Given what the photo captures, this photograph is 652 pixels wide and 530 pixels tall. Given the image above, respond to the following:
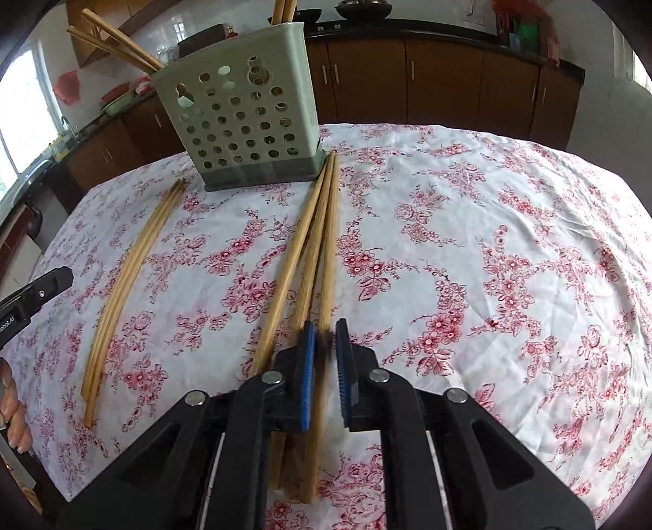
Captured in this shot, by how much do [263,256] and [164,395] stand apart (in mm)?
118

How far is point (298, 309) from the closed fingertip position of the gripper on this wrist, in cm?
2.2

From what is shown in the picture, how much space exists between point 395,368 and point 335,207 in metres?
0.125

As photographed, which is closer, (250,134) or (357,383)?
(357,383)

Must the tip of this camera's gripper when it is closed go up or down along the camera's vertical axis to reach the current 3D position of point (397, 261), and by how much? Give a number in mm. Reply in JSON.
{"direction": "up", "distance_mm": 38}

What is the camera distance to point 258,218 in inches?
7.87

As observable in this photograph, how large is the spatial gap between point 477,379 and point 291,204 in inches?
7.23

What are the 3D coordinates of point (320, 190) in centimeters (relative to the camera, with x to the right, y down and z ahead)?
(-0.4, -6.3, 20.5)

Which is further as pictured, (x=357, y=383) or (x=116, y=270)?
(x=116, y=270)

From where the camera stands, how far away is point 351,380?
0.075m

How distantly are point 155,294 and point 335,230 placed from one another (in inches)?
5.93

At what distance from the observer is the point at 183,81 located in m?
0.139

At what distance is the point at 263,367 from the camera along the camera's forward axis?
0.120 m

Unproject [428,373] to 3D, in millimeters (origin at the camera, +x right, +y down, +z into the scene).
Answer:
(52, 54, 110)

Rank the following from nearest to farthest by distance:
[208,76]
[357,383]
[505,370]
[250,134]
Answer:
[357,383] → [505,370] → [208,76] → [250,134]

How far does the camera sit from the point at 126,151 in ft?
4.218

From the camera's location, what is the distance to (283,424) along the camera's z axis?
2.45 inches

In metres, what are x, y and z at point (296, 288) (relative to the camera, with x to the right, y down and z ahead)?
(-0.017, 0.015, 0.153)

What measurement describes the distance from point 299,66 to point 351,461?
0.804 ft

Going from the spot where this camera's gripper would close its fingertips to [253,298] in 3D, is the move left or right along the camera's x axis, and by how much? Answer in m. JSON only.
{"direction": "left", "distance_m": 0.046}

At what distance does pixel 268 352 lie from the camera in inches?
4.95

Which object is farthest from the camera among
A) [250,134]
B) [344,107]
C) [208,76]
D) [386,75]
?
[344,107]

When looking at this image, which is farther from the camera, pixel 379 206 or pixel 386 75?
pixel 386 75

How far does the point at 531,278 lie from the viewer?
0.426ft

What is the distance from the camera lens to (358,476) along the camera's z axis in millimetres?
85

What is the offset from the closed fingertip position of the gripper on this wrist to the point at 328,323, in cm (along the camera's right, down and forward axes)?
(0.1, -0.5, 0.4)

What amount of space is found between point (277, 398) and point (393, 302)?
8.9 centimetres
